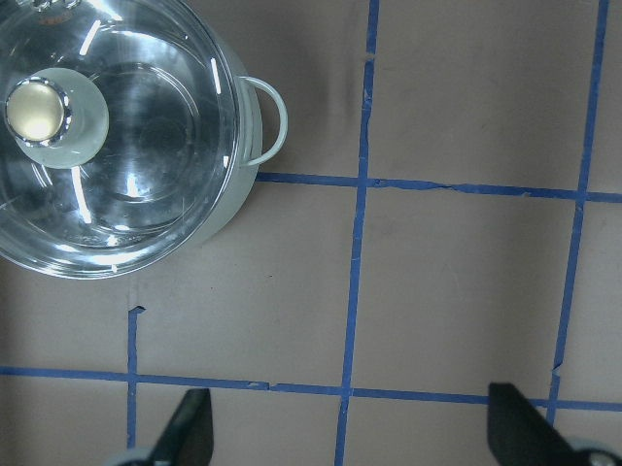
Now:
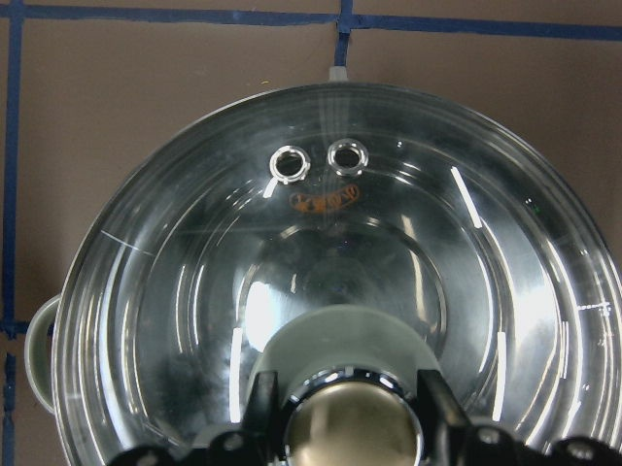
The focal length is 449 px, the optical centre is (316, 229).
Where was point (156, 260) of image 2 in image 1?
out of view
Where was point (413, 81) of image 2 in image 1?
out of view
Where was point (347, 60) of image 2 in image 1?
out of view
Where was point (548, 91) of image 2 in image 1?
out of view
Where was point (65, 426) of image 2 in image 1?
out of view
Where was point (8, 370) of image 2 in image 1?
out of view
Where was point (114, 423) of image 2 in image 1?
out of view
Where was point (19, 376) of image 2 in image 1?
out of view
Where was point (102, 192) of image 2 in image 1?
out of view
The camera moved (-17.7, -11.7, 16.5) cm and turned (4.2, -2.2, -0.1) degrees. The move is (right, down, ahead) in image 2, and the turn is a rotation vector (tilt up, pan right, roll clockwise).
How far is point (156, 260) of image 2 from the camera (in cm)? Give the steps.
Match in image 1: out of view, so can't triangulate
Depth by eye ≈ 22.7 cm
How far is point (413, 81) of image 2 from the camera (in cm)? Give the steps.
Match in image 1: out of view, so can't triangulate
Depth by eye ≈ 31.4 cm
